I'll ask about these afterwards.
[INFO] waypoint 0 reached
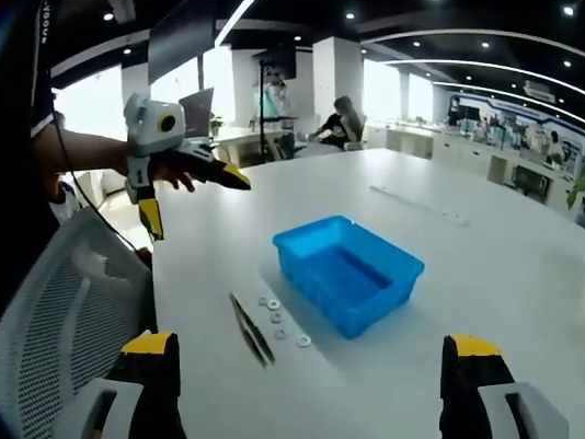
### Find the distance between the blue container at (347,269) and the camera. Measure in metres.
0.316 meters.

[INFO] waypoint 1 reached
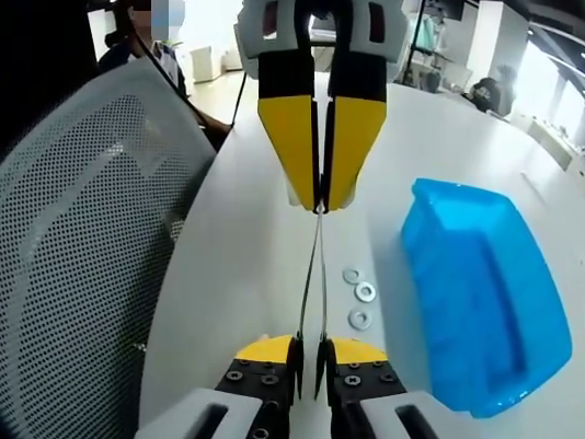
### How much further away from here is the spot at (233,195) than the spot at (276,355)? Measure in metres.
0.135 meters.

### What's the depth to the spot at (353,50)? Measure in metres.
0.072 meters.

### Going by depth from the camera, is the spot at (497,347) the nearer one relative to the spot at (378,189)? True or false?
True.

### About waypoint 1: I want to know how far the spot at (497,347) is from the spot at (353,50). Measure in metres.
0.216 meters.

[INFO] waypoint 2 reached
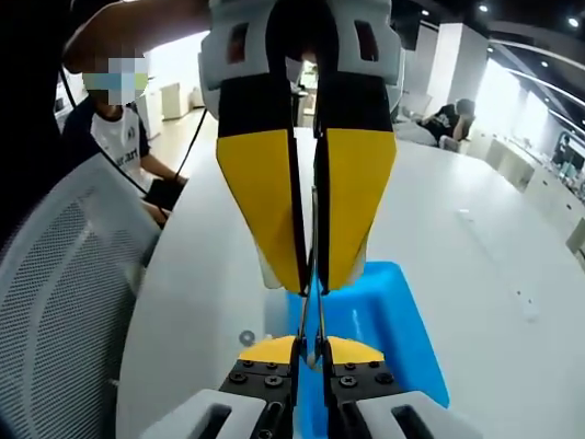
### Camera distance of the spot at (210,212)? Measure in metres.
0.362 meters.

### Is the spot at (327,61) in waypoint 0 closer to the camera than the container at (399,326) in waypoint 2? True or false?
False.

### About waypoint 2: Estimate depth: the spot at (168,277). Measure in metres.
0.257 meters.

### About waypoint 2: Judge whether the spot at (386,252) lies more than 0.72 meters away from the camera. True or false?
False.

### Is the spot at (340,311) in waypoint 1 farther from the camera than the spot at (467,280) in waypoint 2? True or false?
False.

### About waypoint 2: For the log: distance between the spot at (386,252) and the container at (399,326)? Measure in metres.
0.133 meters.

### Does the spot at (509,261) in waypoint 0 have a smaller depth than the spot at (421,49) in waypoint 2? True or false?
True.

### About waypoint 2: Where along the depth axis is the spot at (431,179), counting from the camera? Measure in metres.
0.528 meters.

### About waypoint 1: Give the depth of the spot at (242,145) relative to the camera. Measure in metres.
0.283 meters.

